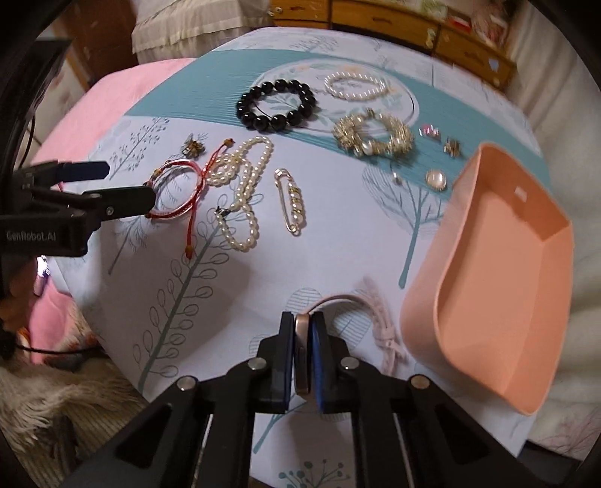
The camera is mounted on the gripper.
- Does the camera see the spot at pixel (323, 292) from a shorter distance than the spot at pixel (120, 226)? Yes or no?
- yes
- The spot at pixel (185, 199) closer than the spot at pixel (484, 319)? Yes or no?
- no
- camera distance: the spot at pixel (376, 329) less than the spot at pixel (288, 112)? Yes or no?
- yes
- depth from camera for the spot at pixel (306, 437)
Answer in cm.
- 10.8 cm
